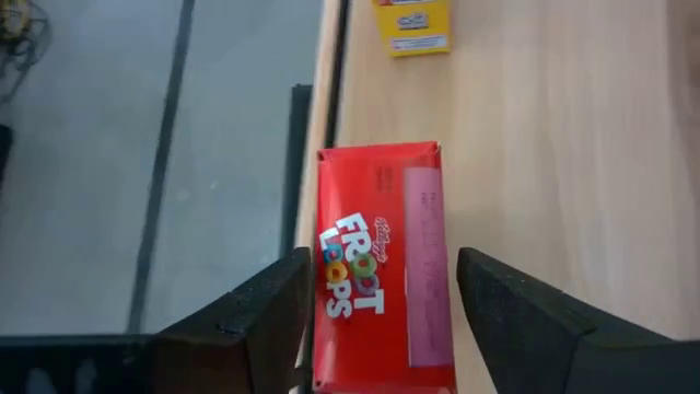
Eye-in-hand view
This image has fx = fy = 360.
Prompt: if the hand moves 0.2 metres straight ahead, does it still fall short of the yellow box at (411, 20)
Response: nope

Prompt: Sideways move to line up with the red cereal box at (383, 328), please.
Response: Close to 0.002 metres to the left.

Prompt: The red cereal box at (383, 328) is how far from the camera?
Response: It's about 0.097 metres away.

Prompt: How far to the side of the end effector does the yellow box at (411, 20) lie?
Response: Roughly 0.024 metres to the right for the yellow box at (411, 20).

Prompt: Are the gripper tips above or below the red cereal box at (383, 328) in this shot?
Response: The gripper tips appear above the red cereal box at (383, 328) in the shot.

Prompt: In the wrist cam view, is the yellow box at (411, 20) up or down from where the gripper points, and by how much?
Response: Around 0.084 metres up, I think.

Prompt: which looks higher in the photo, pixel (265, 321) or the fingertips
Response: In the photo, the fingertips appear higher than pixel (265, 321).

